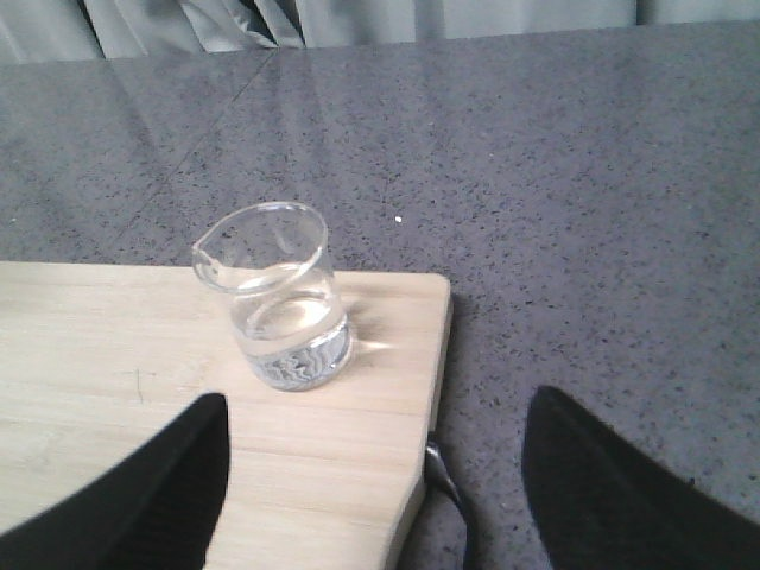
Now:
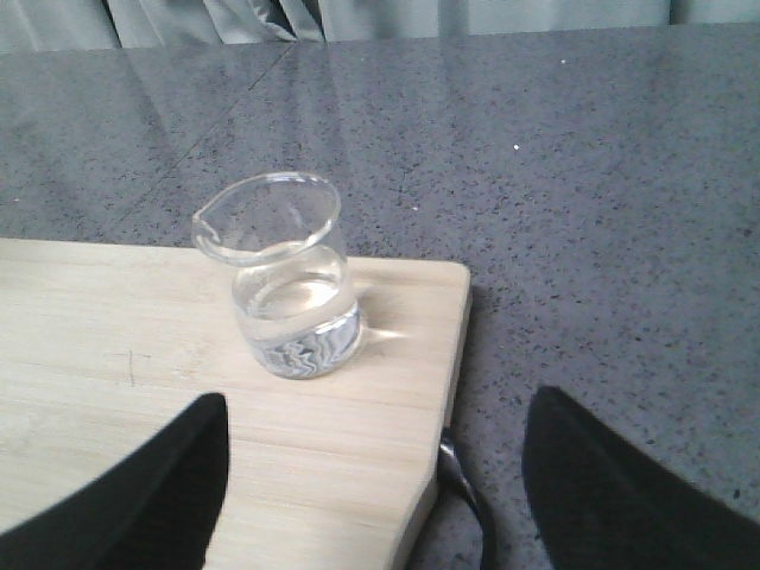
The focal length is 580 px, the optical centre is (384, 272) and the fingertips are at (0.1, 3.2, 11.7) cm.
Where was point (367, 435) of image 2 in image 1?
[359, 441]
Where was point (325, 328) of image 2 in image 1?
[318, 342]
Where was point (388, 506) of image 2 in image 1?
[381, 506]
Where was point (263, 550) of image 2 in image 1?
[267, 551]
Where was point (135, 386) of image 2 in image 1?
[144, 403]
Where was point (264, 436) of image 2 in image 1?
[264, 445]
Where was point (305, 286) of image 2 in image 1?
[297, 304]
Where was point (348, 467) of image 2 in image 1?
[342, 471]
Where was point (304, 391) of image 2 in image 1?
[300, 402]
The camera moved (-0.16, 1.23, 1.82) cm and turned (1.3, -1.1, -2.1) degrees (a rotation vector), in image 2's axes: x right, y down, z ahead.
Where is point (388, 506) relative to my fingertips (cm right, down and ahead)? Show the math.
Same point in image 1: (381, 506)
Lens distortion: small
With the camera's turn undone = (381, 506) rotated by (-1.3, 1.1, 2.1) degrees = (383, 521)
Shift in y = 521 - 506 = 15 px
Pixels from centre = 521 - 272 = 249 px
Depth = (focal length × move down - pixels from centre × move ahead) / shift = (580 × 1.23 - 249 × 1.82) / 15 = (713.4 - 453.18) / 15 = 260.22 / 15 = 17.3 cm
Right of the camera = (x - centre x) × depth / focal length = (388 - 384) × 17.3 / 580 = 0.1 cm
Down from the camera = (y - centre y) × depth / focal length = (506 - 272) × 17.3 / 580 = 7.0 cm
From the fingertips = (right, down, depth) - fingertips = (0.1, 7.0, 17.3) - (0.1, 3.2, 11.7) = (0.0, 3.8, 5.6) cm
Would closing now pinch that exact spot? no
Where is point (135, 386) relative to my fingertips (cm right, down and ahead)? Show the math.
Same point in image 1: (144, 403)
Lens distortion: small
With the camera's turn undone = (144, 403) rotated by (-1.3, 1.1, 2.1) degrees = (151, 407)
Shift in y = 407 - 386 = 21 px
Pixels from centre = 407 - 272 = 135 px
Depth = (focal length × move down - pixels from centre × move ahead) / shift = (580 × 1.23 - 135 × 1.82) / 21 = (713.4 - 245.7) / 21 = 467.7 / 21 = 22.3 cm
Right of the camera = (x - centre x) × depth / focal length = (135 - 384) × 22.3 / 580 = -9.6 cm
Down from the camera = (y - centre y) × depth / focal length = (386 - 272) × 22.3 / 580 = 4.4 cm
From the fingertips = (right, down, depth) - fingertips = (-9.6, 4.4, 22.3) - (0.1, 3.2, 11.7) = (-9.7, 1.2, 10.6) cm
Would closing now pinch that exact spot? no
